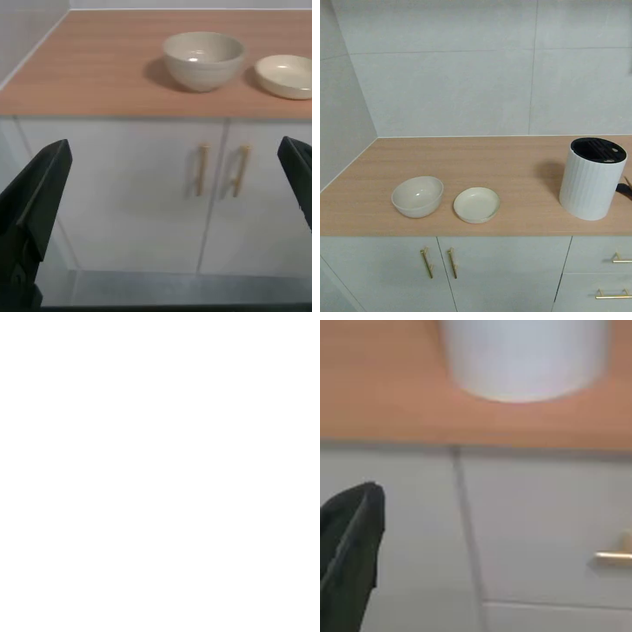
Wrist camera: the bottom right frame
- How far away from the viewer does the point at <490, 490> sit?
a) 532 millimetres b) 237 millimetres c) 355 millimetres
- a) 532 millimetres
- how far away is the point at <502, 489> from the point at <490, 490>
- 11 millimetres.
- Figure out whether the point at <402, 370> or the point at <542, 324> is nearer the camera.
a) the point at <402, 370> b) the point at <542, 324>
- b) the point at <542, 324>
- Say whether the point at <564, 494> is located less than 1100 millimetres from the camera that shot this.
a) No b) Yes
- b) Yes
- what is distance of the point at <449, 390> to the camera
a) 248 millimetres b) 120 millimetres c) 510 millimetres d) 1049 millimetres
- c) 510 millimetres
